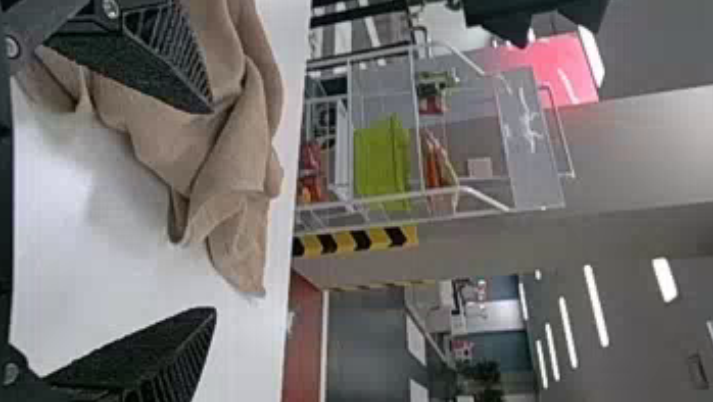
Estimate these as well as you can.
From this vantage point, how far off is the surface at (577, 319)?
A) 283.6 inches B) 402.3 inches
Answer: A
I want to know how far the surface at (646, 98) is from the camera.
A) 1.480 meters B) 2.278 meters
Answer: B
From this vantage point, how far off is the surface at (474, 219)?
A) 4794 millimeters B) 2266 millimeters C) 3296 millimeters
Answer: B
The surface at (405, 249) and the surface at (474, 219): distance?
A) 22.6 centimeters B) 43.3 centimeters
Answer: B
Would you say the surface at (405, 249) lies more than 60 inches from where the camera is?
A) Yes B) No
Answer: A
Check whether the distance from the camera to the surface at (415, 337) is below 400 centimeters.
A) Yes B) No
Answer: B
